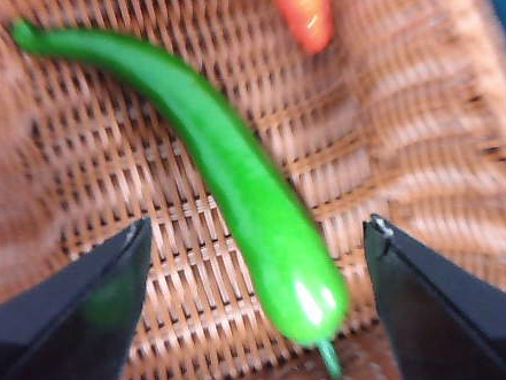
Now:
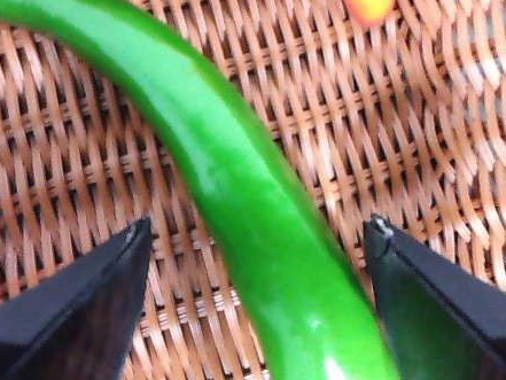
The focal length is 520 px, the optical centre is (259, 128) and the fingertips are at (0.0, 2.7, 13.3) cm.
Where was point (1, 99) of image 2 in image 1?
[61, 112]
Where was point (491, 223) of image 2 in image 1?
[411, 186]
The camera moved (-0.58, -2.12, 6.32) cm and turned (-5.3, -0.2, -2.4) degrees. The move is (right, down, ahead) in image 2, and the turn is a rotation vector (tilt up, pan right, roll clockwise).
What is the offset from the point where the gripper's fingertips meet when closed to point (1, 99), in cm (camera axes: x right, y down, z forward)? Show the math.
Same point in image 1: (61, 112)
Lens distortion: small
With the camera's turn undone = (61, 112) rotated by (5.3, 0.2, 2.4) degrees = (63, 55)
Parallax in x = 63 − 1 = 62 px
Pixels from centre = 63 − 259 = -196 px
Depth = (focal length × move right − pixels from centre × move ahead) / parallax = (520 × (-0.58) − (-196) × 6.32) / 62 = (-301.6 − (-1238.72)) / 62 = 937.12 / 62 = 15.1 cm
Right of the camera = (x − centre x) × depth / focal length = (1 − 259) × 15.1 / 520 = -7.5 cm
Down from the camera = (y − centre y) × depth / focal length = (99 − 128) × 15.1 / 520 = -0.8 cm
From the fingertips = (right, down, depth) − fingertips = (-7.5, -0.8, 15.1) − (0.0, 2.7, 13.3) = (-7.5, -3.5, 1.8) cm
Between the fingers? no
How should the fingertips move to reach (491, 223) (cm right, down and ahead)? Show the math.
Same point in image 1: (411, 186)
Lens distortion: small
With the camera's turn undone = (411, 186) rotated by (5.3, 0.2, 2.4) degrees = (410, 144)
Parallax in x = 410 − 491 = -81 px
Pixels from centre = 410 − 259 = 151 px
Depth = (focal length × move right − pixels from centre × move ahead) / parallax = (520 × (-0.58) − 151 × 6.32) / (-81) = (-301.6 − 954.32) / (-81) = -1255.92 / (-81) = 15.5 cm
Right of the camera = (x − centre x) × depth / focal length = (491 − 259) × 15.5 / 520 = 6.9 cm
Down from the camera = (y − centre y) × depth / focal length = (223 − 128) × 15.5 / 520 = 2.8 cm
From the fingertips = (right, down, depth) − fingertips = (6.9, 2.8, 15.5) − (0.0, 2.7, 13.3) = (6.9, 0.1, 2.2) cm
Between the fingers? no
